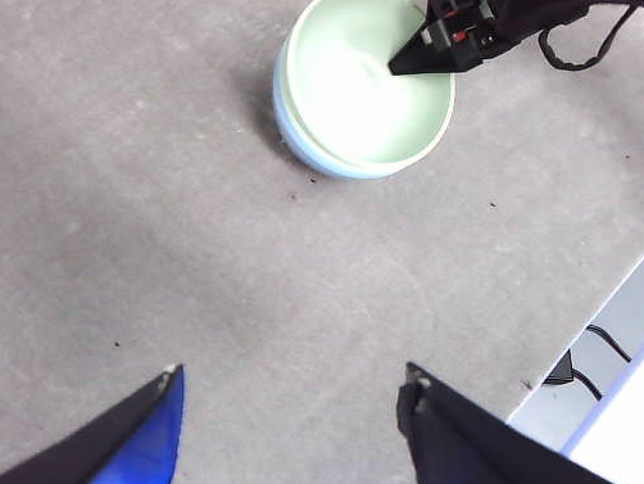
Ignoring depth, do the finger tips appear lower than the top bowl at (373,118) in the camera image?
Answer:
yes
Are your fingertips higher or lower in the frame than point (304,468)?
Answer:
higher
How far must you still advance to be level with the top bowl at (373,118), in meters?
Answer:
0.392 metres
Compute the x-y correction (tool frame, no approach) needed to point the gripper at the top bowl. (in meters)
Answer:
right 0.069 metres, up 0.016 metres
